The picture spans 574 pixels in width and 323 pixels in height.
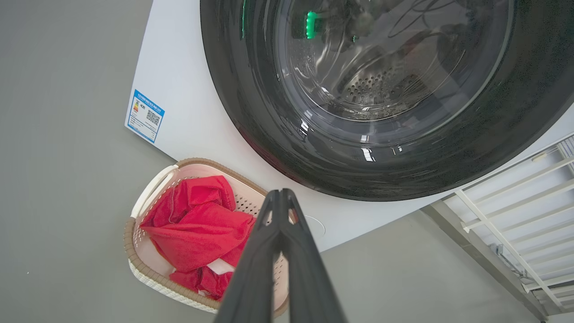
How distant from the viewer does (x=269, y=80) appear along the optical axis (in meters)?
0.309

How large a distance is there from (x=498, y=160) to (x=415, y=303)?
2.258 feet

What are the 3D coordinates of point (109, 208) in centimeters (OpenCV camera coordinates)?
(-30.6, 9.1, 37.3)

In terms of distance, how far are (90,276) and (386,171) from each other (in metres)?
0.473

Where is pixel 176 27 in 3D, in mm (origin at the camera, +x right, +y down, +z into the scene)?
(-150, -177, 297)

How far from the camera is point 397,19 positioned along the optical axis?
26.7 centimetres

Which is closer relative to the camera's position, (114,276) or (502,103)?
(502,103)

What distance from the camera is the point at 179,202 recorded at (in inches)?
15.04

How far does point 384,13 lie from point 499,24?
124mm

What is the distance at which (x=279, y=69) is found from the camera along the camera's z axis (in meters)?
0.318

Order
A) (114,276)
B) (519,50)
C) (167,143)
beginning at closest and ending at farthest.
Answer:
(519,50)
(114,276)
(167,143)

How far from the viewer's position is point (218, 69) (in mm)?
295

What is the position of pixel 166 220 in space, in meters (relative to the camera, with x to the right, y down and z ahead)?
(-0.202, 0.109, 0.369)

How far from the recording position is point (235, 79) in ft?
0.977

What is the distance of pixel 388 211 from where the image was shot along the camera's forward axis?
1.438 ft

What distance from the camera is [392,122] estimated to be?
0.345 metres

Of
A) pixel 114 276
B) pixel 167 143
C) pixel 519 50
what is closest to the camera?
pixel 519 50

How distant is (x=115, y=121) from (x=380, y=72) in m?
0.525

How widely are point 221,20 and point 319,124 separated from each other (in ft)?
0.651

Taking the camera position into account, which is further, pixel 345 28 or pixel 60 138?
pixel 60 138

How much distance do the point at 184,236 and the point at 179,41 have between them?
0.282 meters

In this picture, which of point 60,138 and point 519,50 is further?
point 60,138

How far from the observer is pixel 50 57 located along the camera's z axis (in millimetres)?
425
